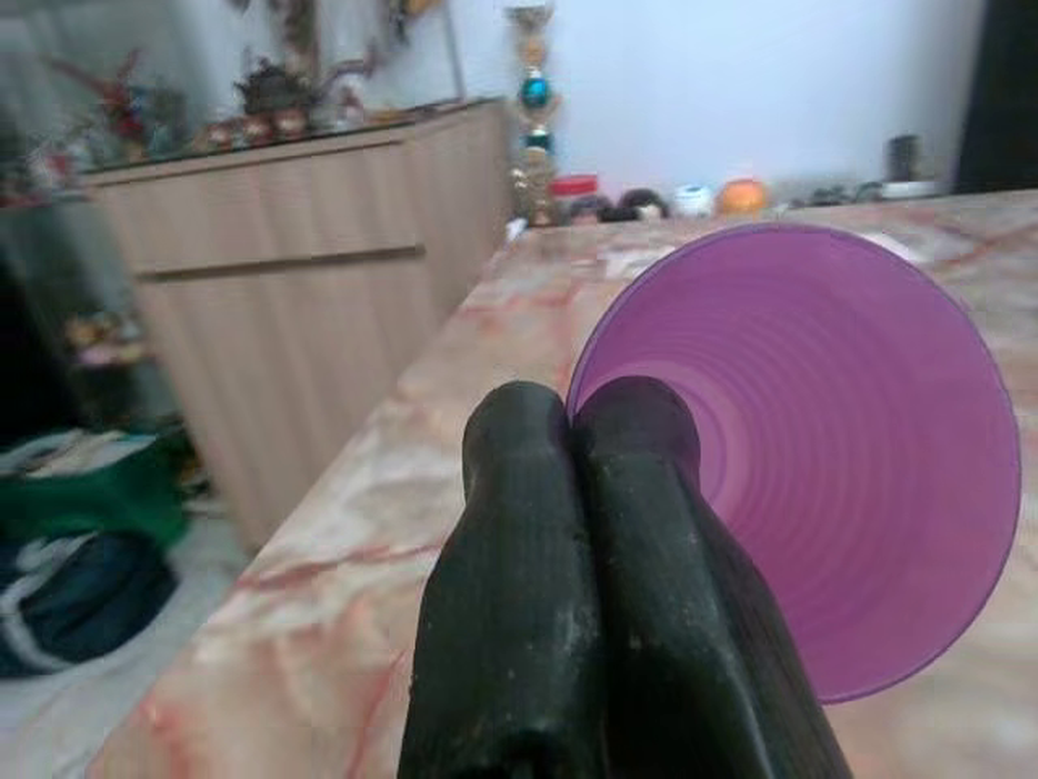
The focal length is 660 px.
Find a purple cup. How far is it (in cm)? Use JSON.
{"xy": [811, 456], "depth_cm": 14.2}
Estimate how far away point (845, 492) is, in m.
0.133
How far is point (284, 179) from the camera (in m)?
0.984
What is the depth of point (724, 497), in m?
0.159
